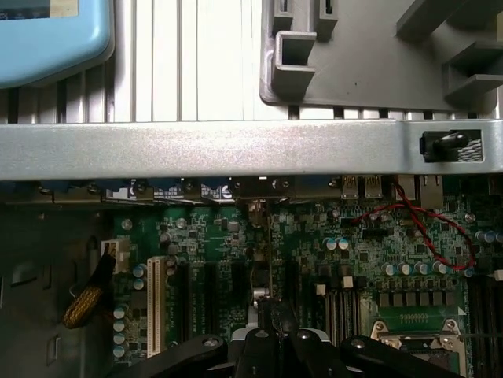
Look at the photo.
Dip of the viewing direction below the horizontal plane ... 85 deg
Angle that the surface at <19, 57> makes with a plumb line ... 87 deg
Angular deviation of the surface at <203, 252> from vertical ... 89 deg
